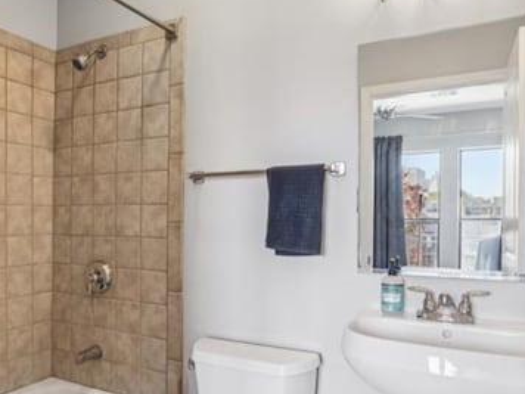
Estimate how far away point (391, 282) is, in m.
1.50
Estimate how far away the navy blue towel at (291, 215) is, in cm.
164.7
